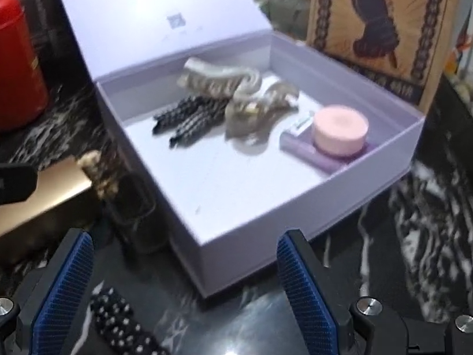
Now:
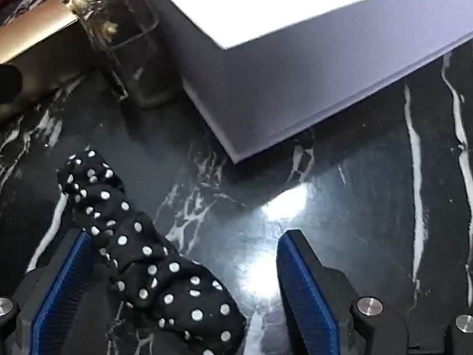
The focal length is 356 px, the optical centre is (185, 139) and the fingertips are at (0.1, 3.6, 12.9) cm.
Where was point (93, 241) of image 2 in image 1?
[119, 348]
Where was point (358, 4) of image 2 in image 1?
[295, 197]
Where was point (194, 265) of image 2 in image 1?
out of view
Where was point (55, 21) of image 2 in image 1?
[73, 184]
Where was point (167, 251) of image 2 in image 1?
[165, 353]
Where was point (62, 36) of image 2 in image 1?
[79, 198]
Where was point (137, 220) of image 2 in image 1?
[147, 336]
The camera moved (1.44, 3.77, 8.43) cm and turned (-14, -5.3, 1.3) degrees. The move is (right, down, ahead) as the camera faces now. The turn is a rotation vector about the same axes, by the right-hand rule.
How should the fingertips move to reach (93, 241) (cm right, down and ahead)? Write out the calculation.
In image 1: (119, 348)
Lens distortion: too large to triangulate
Estimated depth ≈ 12.1 cm
Right of the camera ≈ -3.3 cm
Down from the camera ≈ 3.7 cm
From the fingertips = (right, down, depth) − fingertips = (-3.3, 3.7, 12.1) − (0.1, 3.6, 12.9) = (-3.4, 0.1, -0.8) cm
Is that point where the fingertips would close? maybe
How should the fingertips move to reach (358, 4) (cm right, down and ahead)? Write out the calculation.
In image 1: (295, 197)
Lens distortion: too large to triangulate
Estimated depth ≈ 11.7 cm
Right of the camera ≈ 6.6 cm
Down from the camera ≈ -5.1 cm
From the fingertips = (right, down, depth) − fingertips = (6.6, -5.1, 11.7) − (0.1, 3.6, 12.9) = (6.5, -8.7, -1.2) cm
Is that point where the fingertips would close? no
